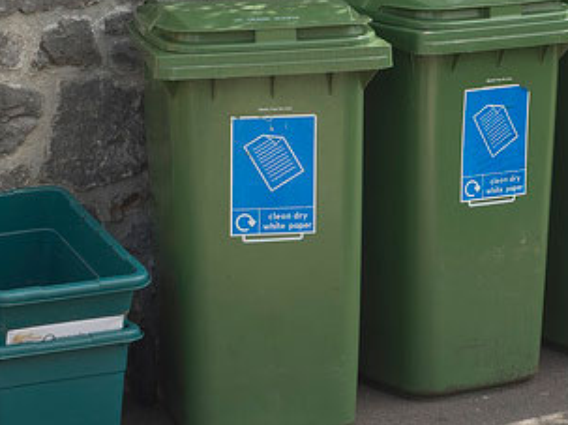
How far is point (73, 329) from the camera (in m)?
5.74
